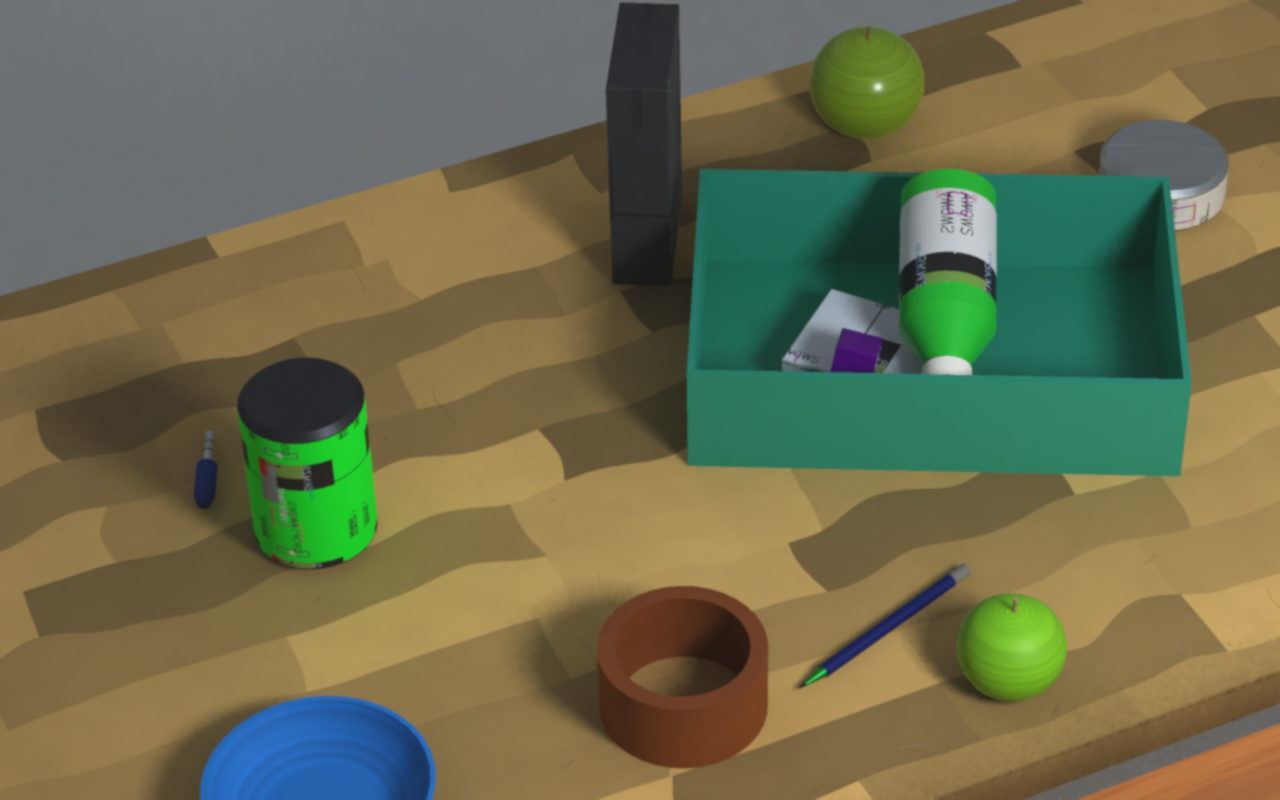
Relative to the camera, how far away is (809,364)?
2.023 metres

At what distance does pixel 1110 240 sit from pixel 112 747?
2.388 ft

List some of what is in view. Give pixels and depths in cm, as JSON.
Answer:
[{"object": "can", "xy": [308, 462], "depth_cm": 187.8}, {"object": "bottle", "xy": [947, 269], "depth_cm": 198.9}]

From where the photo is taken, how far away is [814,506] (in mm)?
1972

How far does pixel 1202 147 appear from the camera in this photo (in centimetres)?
217.1

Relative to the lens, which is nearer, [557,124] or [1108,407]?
[1108,407]

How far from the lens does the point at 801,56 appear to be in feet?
11.118

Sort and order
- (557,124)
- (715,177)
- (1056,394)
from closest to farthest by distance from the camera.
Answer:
(1056,394)
(715,177)
(557,124)

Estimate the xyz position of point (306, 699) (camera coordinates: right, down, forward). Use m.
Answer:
(-0.187, 0.168, 1.826)

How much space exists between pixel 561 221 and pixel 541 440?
217mm

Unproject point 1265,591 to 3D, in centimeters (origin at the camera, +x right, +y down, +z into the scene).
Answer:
(36.7, 11.2, 191.1)

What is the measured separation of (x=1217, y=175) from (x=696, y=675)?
54.1 centimetres

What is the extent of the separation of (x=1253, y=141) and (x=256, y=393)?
747 mm

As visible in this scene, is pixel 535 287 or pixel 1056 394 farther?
pixel 535 287

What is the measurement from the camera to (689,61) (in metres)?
3.386

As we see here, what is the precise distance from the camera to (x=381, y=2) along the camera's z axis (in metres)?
3.477

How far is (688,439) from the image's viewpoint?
1.987 m

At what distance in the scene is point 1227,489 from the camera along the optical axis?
1.976 metres
